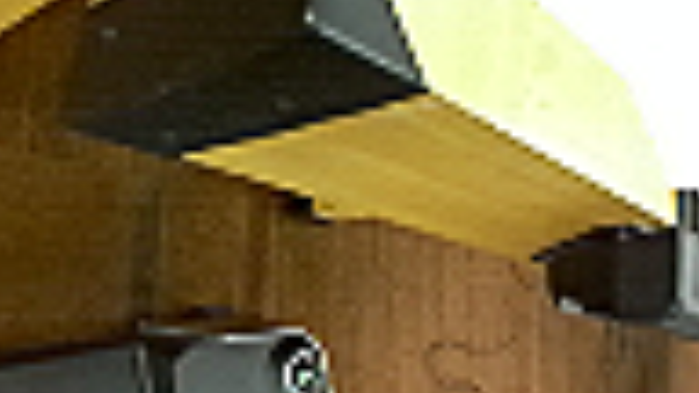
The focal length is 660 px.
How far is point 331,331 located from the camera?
49.17 inches

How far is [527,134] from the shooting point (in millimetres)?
258

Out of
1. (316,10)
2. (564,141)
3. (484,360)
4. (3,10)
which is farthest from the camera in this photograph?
(484,360)

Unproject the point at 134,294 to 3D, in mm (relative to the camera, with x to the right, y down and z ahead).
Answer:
(-313, 143, 967)

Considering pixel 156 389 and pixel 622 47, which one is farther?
pixel 156 389

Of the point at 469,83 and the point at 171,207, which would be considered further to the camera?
the point at 171,207

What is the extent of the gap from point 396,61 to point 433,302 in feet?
4.297

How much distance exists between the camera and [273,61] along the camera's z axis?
0.644 feet

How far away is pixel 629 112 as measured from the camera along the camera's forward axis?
0.347 meters

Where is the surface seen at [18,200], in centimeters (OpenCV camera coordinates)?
(-43.4, 0.5, 86.6)

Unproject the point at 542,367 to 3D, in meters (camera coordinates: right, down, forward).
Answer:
(0.515, 0.457, 1.783)

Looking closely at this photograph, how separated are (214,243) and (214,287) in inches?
2.75

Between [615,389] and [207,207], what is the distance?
1.566 m

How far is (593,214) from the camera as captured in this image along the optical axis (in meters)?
0.359

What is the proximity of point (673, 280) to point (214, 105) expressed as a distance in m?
0.265

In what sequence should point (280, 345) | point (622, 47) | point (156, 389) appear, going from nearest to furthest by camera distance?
1. point (622, 47)
2. point (156, 389)
3. point (280, 345)

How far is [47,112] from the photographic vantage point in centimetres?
90.3

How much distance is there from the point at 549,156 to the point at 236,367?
0.584 meters

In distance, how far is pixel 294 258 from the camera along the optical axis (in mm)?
1196

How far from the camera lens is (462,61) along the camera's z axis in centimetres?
22.7

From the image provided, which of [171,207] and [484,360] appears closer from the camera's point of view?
[171,207]

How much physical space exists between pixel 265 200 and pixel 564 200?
2.835ft

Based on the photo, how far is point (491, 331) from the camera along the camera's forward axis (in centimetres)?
162.4
